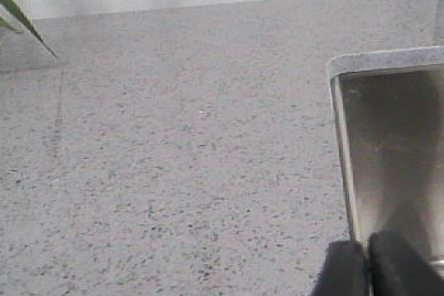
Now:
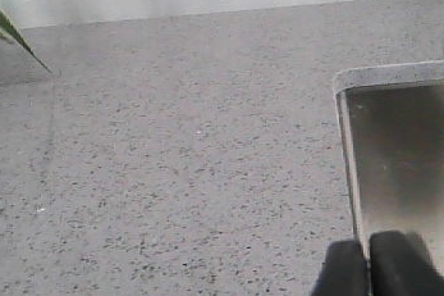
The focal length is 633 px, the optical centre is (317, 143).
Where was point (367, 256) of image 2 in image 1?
on the gripper
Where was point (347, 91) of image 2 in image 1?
[340, 76]
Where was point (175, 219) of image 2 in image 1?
[180, 188]
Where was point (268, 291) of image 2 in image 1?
[266, 247]
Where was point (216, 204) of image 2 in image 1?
[218, 174]
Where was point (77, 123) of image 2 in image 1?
[85, 105]
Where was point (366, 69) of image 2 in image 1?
[359, 55]
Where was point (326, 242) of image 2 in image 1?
[320, 206]
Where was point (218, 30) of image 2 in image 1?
[217, 20]
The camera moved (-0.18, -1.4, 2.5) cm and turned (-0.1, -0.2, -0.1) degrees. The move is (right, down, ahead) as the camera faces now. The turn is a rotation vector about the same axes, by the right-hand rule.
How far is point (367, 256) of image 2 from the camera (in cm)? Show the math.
Match in image 1: it moves with the camera, so can't triangulate
Depth by eye: about 10.7 cm
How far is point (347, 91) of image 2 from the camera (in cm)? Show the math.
Match in image 1: (340, 76)
Lens distortion: small
Corrected for the turn = (340, 76) rotated by (0.1, 0.2, 0.1) degrees = (342, 75)
Shift in y = 75 - 91 = -16 px
Pixels from centre = 75 - 143 = -68 px
Depth = (focal length * move down - pixels from centre * move ahead) / shift = (633 * (-1.4) - (-68) * 2.5) / (-16) = (-886.2 - (-170)) / (-16) = -716.2 / (-16) = 44.8 cm
